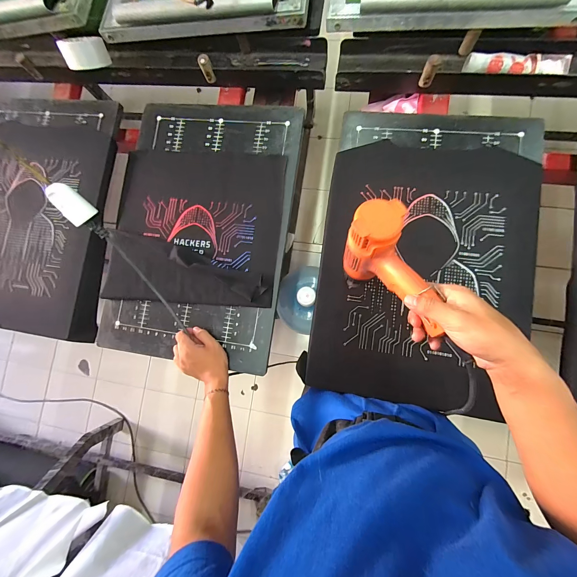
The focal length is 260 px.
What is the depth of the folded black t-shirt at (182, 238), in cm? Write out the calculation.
Edge pixels: (113, 231), (280, 231)
True size ≈ 37.0 cm
Size in the image = 280 - 113 = 167 px
Distance = focal length × true size / size in the image = 260 × 37.0 / 167 = 57.6 cm
